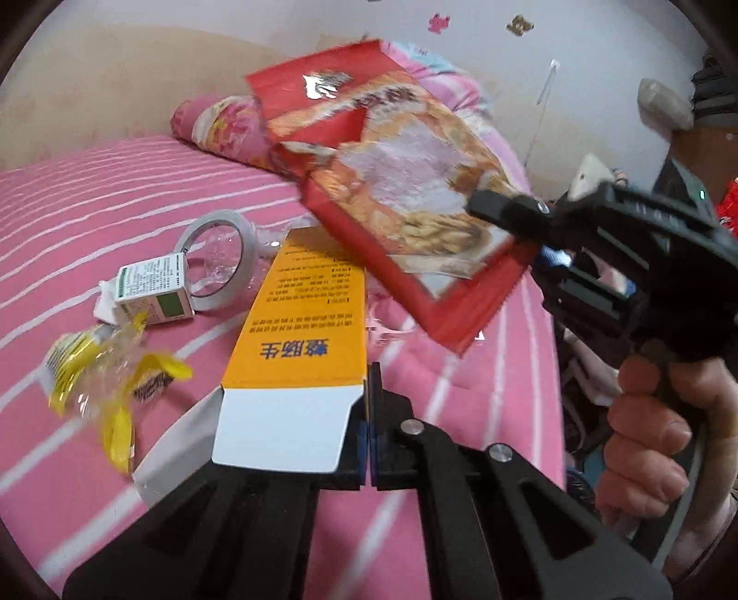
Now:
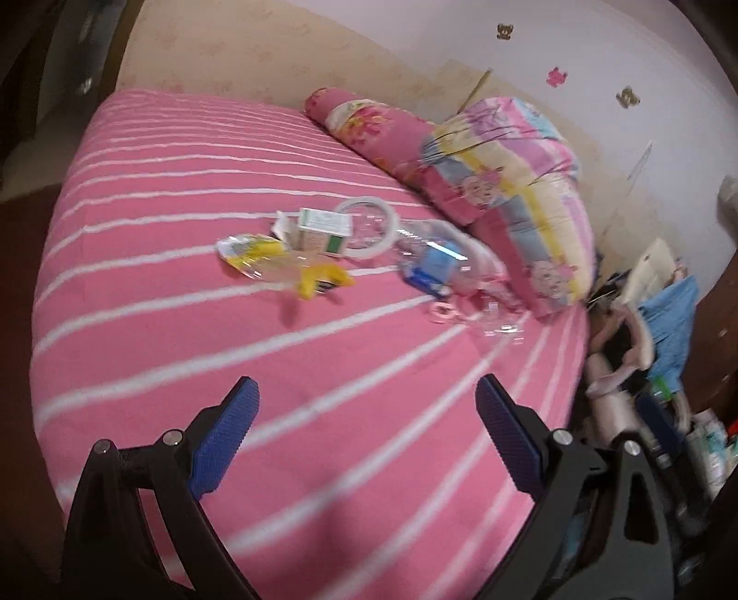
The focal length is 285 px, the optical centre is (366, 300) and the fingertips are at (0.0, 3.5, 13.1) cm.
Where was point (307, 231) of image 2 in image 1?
[127, 303]
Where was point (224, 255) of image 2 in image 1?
[43, 385]
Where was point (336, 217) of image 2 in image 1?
[163, 265]
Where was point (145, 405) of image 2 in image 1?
out of view
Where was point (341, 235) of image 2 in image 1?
[171, 290]
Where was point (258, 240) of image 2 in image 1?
[70, 343]
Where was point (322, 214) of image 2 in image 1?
[144, 268]
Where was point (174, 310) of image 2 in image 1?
out of view
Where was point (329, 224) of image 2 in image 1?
[153, 279]
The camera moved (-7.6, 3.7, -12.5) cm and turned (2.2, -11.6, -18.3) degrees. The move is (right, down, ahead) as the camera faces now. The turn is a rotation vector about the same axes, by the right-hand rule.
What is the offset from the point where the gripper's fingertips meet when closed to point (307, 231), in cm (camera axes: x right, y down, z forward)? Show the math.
Match in image 1: (127, 303)
Lens distortion: too large to triangulate
Estimated depth ≈ 32.7 cm
Right of the camera ≈ -7.1 cm
Down from the camera ≈ -8.2 cm
Offset = (right, down, depth) - fingertips = (-7.1, -8.2, 32.7) - (0.0, 3.5, 13.1) = (-7.1, -11.7, 19.6) cm
If I closed now, would that point be between the fingertips? no
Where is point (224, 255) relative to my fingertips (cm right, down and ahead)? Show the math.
Match in image 1: (43, 385)
Lens distortion: too large to triangulate
Estimated depth ≈ 26.5 cm
Right of the camera ≈ -14.7 cm
Down from the camera ≈ -4.6 cm
Offset = (right, down, depth) - fingertips = (-14.7, -4.6, 26.5) - (0.0, 3.5, 13.1) = (-14.7, -8.1, 13.4) cm
If I closed now, would that point be between the fingertips? no
